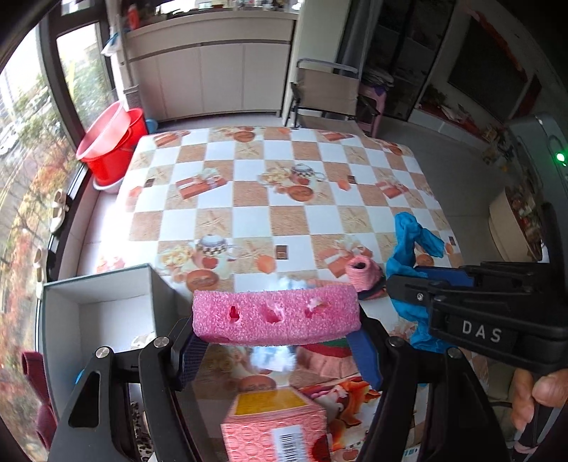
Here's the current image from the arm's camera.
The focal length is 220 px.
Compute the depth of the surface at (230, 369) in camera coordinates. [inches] Depth: 10.0 in.
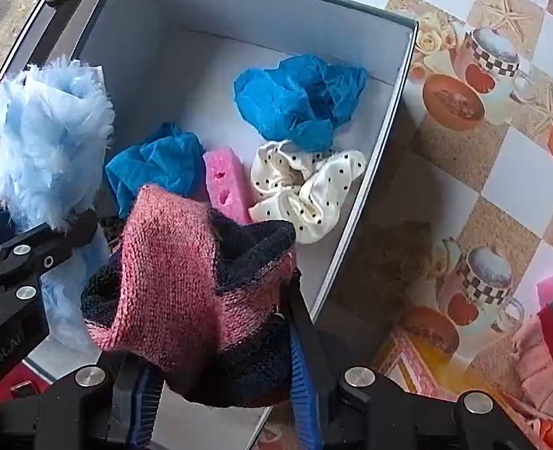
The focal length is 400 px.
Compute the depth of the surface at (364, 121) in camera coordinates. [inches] Depth: 11.0 in.
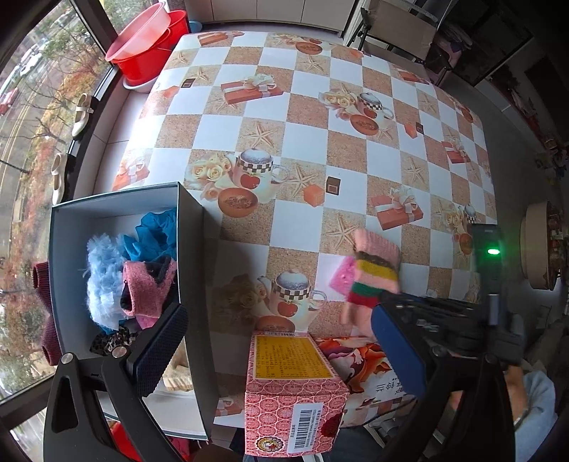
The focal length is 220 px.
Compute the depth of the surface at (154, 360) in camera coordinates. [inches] Depth: 2.7 in.
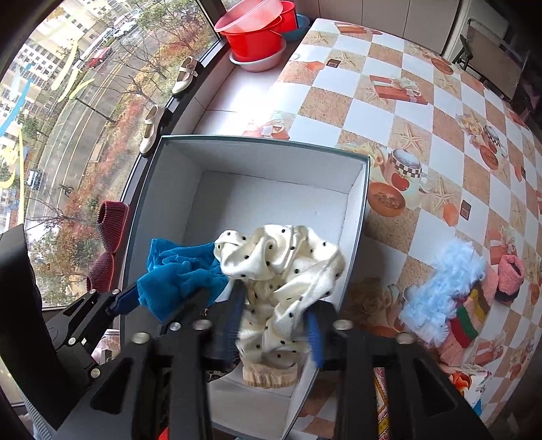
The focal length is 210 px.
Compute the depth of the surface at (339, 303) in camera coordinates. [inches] Depth: 5.3 in.
